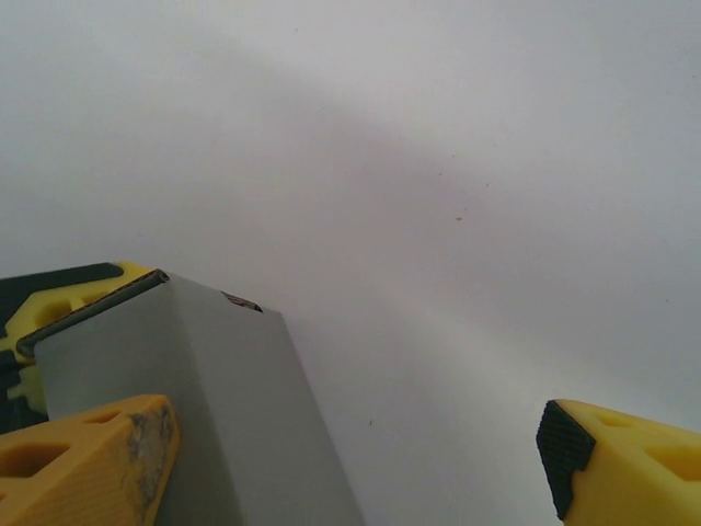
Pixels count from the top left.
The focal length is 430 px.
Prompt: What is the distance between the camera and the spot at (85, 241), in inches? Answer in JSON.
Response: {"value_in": 8.7}

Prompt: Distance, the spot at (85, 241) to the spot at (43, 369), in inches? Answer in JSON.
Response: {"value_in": 5.3}

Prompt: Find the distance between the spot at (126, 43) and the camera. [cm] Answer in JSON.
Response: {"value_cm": 24.5}

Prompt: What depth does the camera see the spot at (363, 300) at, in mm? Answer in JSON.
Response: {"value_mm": 195}

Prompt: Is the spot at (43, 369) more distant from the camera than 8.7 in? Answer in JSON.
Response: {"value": false}

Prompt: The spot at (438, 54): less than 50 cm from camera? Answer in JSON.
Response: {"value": true}

